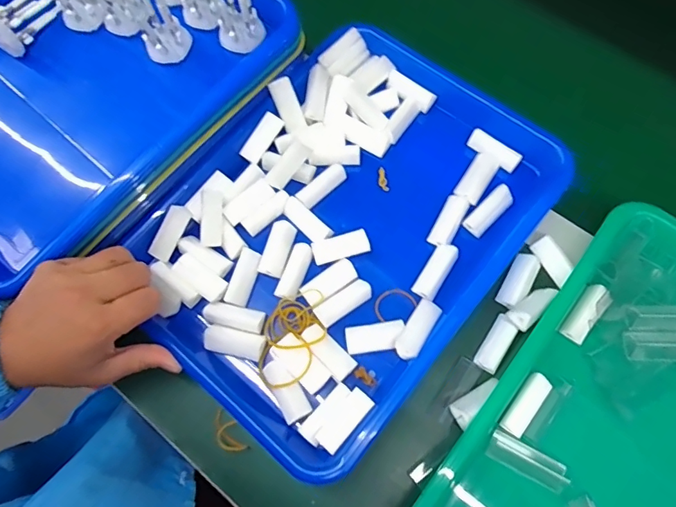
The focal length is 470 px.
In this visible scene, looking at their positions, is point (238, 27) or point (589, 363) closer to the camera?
point (589, 363)

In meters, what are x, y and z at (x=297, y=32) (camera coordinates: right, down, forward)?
(-0.034, -0.187, 0.398)

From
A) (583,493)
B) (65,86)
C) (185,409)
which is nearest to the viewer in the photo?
(583,493)

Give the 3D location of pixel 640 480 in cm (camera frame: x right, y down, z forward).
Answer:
(21.1, 15.9, 32.9)

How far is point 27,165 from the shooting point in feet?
1.288

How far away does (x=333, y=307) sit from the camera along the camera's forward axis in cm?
36.7

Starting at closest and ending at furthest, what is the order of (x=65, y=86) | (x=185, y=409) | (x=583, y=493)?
(x=583, y=493), (x=185, y=409), (x=65, y=86)

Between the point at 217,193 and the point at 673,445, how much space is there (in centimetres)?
38.8

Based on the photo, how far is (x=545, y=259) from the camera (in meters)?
0.375

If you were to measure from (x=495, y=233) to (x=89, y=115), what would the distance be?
1.204 ft

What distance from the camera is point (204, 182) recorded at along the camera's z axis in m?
0.404

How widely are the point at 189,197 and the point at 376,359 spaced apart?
0.676 ft

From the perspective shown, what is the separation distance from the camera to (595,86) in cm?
57.5

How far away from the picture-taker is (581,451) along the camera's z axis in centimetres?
33.7

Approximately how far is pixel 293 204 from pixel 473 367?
194 millimetres

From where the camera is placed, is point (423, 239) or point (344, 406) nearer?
point (344, 406)

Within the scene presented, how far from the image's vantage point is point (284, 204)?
40.3cm

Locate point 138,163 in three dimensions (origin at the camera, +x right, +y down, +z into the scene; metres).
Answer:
(-0.153, -0.069, 0.361)

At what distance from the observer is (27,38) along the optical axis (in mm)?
423

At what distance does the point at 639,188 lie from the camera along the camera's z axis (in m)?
0.573

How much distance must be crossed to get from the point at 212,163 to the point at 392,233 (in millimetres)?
166

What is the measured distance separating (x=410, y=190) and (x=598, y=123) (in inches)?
13.10

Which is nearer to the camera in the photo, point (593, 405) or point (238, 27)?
point (593, 405)
